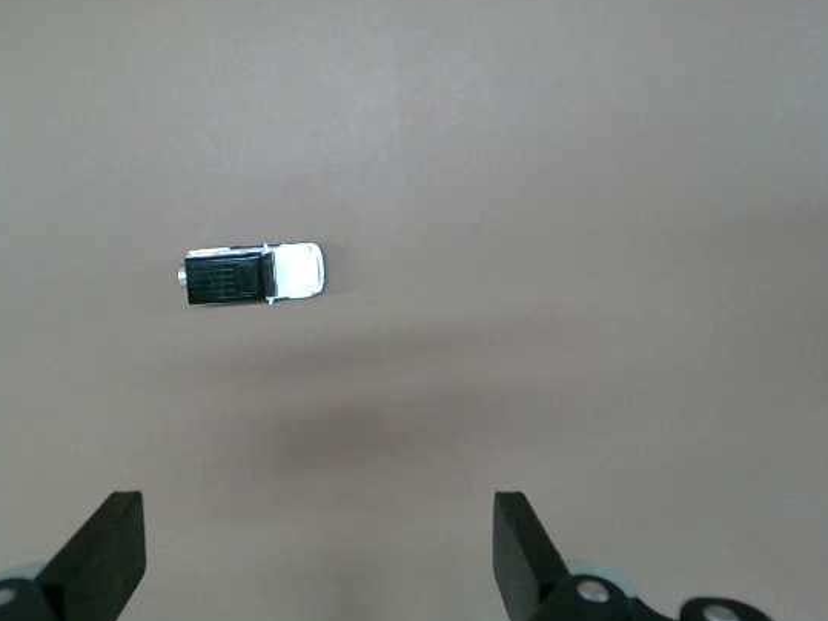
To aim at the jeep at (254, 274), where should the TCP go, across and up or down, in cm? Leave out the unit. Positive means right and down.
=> (-8.4, -3.3)
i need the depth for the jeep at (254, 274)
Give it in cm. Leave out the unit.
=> 54.0
